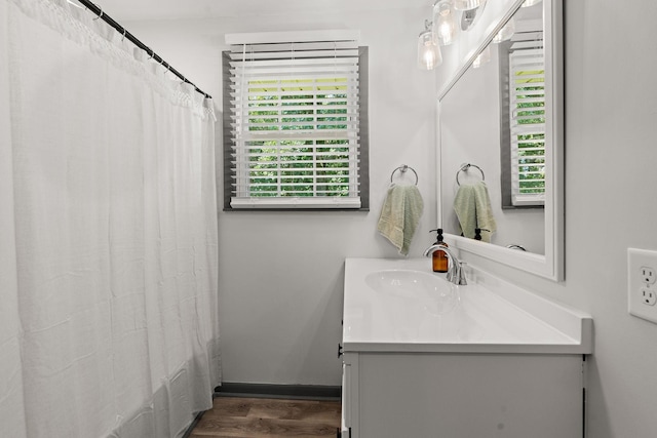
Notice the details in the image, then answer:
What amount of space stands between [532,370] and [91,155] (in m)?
1.34

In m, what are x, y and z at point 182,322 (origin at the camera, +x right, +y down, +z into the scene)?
(-0.72, 0.51, 1.69)

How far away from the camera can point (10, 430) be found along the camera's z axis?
801mm

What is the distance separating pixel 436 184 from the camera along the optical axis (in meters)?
2.05

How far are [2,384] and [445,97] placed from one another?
6.69 feet

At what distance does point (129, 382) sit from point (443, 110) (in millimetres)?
1920

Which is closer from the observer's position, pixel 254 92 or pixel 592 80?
pixel 592 80

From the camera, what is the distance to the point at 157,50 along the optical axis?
7.23 ft

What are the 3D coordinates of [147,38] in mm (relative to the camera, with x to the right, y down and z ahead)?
(-1165, -1161, 2213)

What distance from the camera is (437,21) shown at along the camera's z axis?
4.80 ft

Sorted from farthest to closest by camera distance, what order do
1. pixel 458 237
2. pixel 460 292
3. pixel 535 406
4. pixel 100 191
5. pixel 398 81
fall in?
pixel 398 81
pixel 458 237
pixel 460 292
pixel 100 191
pixel 535 406

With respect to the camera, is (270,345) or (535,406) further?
(270,345)

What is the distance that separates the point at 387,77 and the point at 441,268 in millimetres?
1185

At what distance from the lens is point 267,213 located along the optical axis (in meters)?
2.13

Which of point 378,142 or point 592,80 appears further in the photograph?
point 378,142

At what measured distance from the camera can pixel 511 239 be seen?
1.15 m

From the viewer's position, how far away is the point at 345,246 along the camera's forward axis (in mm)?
2113

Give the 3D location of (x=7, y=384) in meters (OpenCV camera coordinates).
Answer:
(-0.74, 0.38, 0.79)

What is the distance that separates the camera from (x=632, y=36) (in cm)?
66

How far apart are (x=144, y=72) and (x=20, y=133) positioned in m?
0.66

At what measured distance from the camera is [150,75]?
1.41 meters

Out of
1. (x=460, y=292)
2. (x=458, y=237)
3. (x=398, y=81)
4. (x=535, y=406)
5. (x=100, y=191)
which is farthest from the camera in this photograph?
(x=398, y=81)

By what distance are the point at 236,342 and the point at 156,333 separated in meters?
0.80
